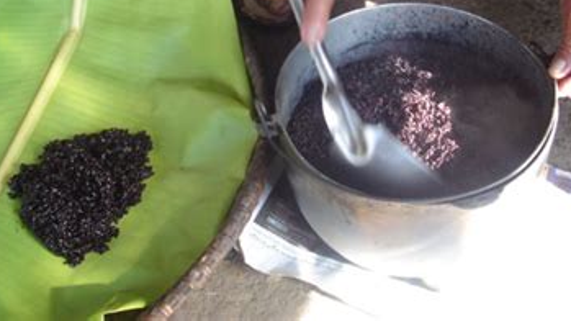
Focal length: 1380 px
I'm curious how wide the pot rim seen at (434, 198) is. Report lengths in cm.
21.6 cm
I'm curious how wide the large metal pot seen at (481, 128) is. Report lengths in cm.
22.7 cm
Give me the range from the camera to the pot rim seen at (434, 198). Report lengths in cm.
103.9 cm
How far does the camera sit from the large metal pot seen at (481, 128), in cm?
116.4 cm
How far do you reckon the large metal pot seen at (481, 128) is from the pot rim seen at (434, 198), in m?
0.143 m
